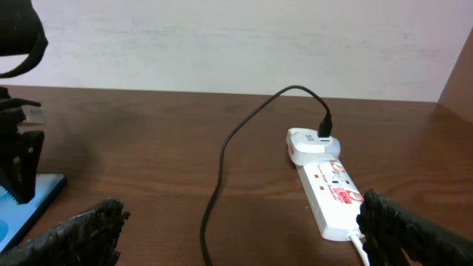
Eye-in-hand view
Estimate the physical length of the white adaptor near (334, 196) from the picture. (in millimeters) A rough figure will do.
159 mm.
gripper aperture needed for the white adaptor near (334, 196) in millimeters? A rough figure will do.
63 mm.
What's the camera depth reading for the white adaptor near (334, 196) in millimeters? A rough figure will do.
295 mm.
